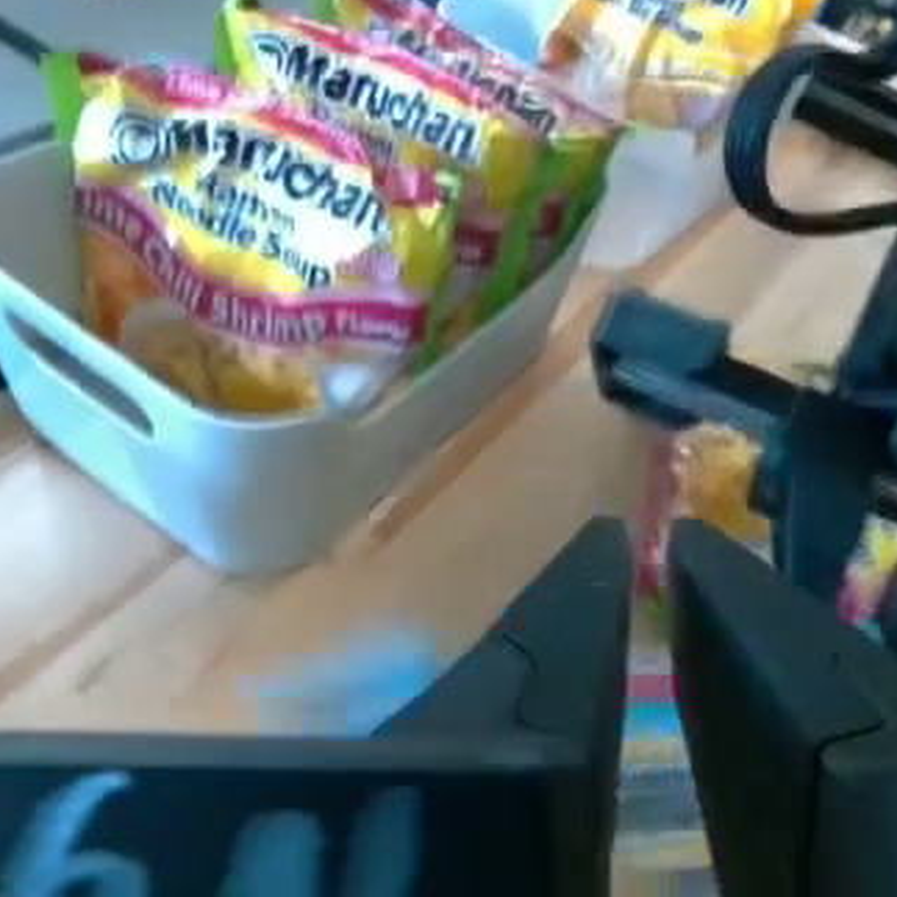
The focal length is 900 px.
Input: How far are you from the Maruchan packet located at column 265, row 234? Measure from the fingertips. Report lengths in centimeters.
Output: Approx. 20.7 cm
